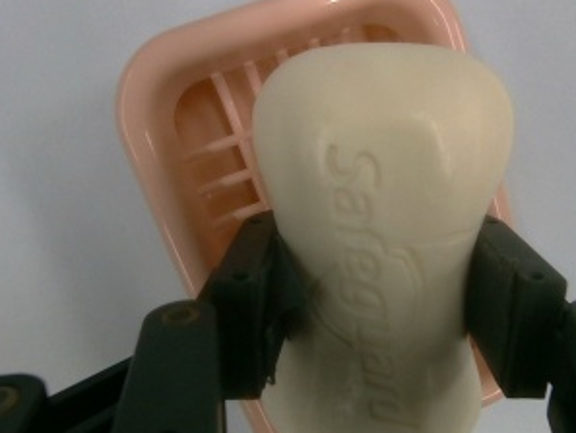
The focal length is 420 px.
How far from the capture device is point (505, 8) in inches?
4.98

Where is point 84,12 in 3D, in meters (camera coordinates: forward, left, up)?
(0.122, 0.056, 0.056)

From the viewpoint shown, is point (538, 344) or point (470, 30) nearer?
point (538, 344)

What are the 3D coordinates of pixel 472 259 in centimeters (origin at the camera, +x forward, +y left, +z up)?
(8.3, -3.8, -0.9)

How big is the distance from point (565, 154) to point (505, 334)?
9.9cm

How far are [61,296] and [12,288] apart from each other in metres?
0.014

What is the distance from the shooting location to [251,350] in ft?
0.242

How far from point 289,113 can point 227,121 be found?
0.050 meters

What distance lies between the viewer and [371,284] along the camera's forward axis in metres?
0.079

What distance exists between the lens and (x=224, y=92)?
11.4 centimetres

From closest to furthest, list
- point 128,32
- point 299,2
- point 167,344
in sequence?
point 167,344 → point 299,2 → point 128,32

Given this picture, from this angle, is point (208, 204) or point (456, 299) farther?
point (208, 204)

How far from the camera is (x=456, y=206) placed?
0.244 ft

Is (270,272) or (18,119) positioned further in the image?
(18,119)

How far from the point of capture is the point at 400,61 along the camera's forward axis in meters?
0.074

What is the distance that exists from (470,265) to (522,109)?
0.080 m

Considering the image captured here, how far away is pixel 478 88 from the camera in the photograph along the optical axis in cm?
7.2

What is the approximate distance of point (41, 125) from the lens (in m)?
0.128

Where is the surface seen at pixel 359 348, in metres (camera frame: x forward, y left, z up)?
(0.083, -0.014, -0.026)

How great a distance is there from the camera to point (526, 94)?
0.437 ft

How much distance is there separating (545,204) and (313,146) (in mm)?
112

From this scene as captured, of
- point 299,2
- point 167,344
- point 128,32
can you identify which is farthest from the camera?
point 128,32

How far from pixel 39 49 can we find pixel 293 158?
0.298 feet
